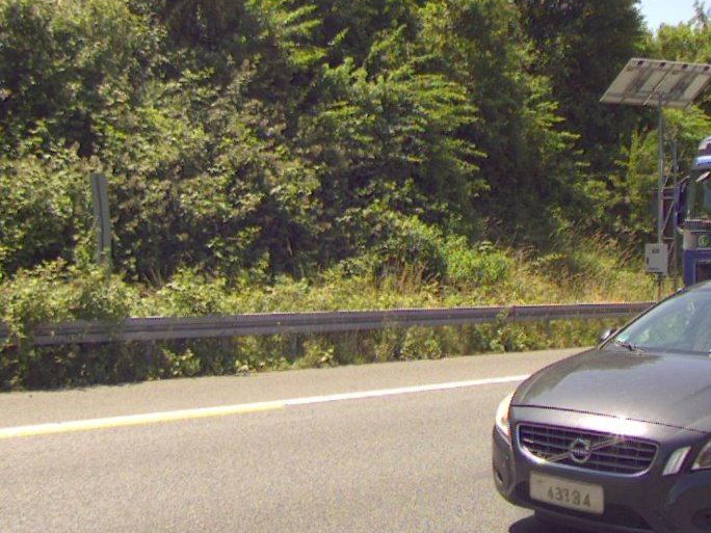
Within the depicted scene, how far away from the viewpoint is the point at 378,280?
20.4 metres

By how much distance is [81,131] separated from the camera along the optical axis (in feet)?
61.7

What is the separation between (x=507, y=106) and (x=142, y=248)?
14.4 m

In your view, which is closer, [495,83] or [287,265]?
[287,265]

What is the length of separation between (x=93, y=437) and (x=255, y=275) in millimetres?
9154

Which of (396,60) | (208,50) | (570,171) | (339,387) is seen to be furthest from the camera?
(570,171)

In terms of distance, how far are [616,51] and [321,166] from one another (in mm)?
16987

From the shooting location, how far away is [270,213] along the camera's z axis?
19.1m

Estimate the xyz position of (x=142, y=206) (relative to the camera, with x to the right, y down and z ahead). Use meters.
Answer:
(-3.66, -0.99, 17.44)

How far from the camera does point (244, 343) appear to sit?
14934mm

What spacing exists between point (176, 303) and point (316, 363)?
2315 mm

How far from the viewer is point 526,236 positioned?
90.5ft

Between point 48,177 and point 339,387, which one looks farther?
point 48,177

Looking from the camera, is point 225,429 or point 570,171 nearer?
point 225,429

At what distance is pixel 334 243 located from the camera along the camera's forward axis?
67.6ft

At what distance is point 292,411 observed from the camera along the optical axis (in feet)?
34.4

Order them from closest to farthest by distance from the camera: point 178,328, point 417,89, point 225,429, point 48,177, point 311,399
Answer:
point 225,429 → point 311,399 → point 178,328 → point 48,177 → point 417,89

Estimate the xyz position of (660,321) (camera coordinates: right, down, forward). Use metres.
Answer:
(2.02, 0.36, 7.05)

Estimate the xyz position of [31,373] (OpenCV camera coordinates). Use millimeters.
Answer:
(-4016, 1274, 12524)

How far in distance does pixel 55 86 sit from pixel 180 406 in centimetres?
1000

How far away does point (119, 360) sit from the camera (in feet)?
44.2

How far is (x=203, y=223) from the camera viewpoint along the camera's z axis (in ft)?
60.4

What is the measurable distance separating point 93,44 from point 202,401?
432 inches
